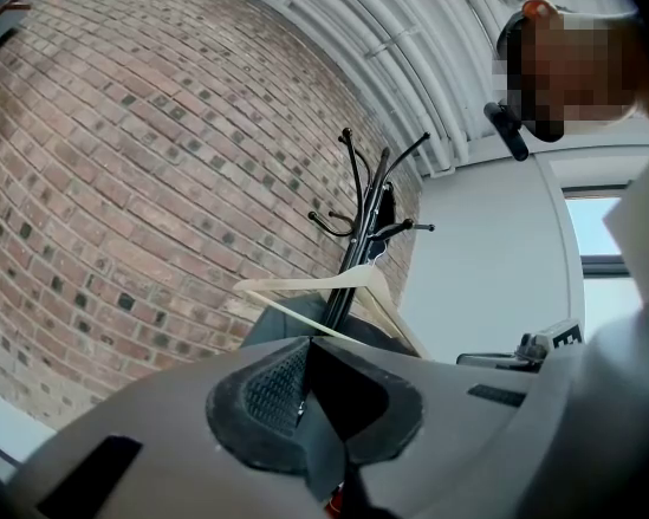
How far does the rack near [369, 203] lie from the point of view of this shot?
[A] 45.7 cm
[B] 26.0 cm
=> A
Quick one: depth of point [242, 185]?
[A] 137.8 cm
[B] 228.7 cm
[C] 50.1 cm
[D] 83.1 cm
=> C
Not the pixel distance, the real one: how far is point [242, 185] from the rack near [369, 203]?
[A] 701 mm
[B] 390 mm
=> B
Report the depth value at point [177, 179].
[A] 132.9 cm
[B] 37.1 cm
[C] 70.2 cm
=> B
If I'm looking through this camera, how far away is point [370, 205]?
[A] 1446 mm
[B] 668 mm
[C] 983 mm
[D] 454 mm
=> D
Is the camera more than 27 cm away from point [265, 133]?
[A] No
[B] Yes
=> B
